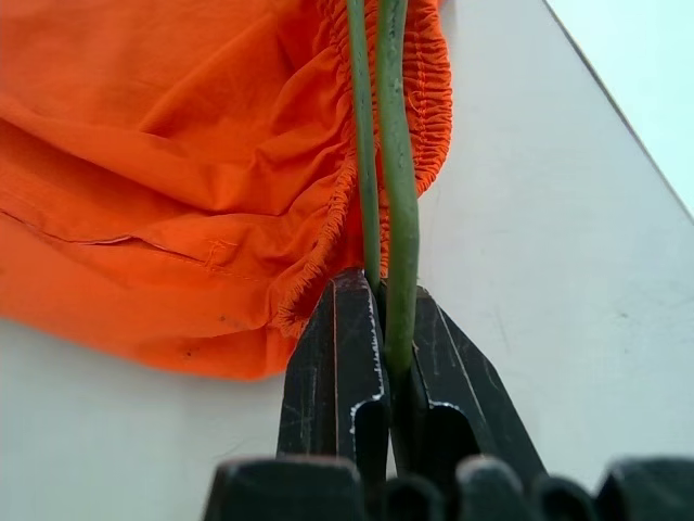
the point at x=458, y=351/the point at x=124, y=26 farther from lens:
the point at x=124, y=26
sensor-to-point at x=413, y=304 distance:
0.065 m
measured depth of the point at x=328, y=102:
0.119 m
range to the point at x=419, y=126:
0.104 m
farther of the point at x=650, y=469 and the point at x=214, y=99:
the point at x=214, y=99
direct distance the point at x=413, y=304–the point at x=458, y=351:
0.010 m
